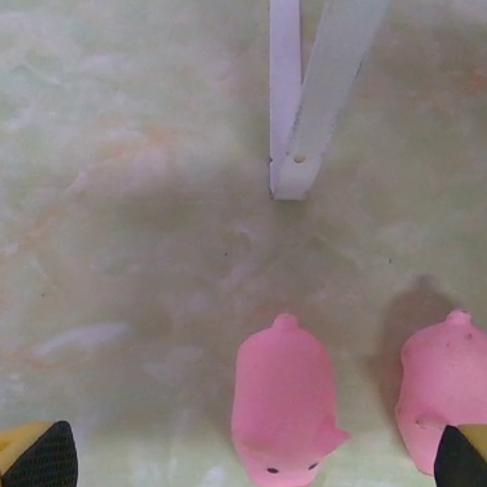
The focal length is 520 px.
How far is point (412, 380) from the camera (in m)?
0.155
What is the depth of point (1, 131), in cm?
18.2
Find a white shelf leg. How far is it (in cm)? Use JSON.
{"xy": [306, 109], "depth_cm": 12.7}
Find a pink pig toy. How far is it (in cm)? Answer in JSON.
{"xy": [285, 432], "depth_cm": 14.0}
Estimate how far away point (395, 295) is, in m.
0.180
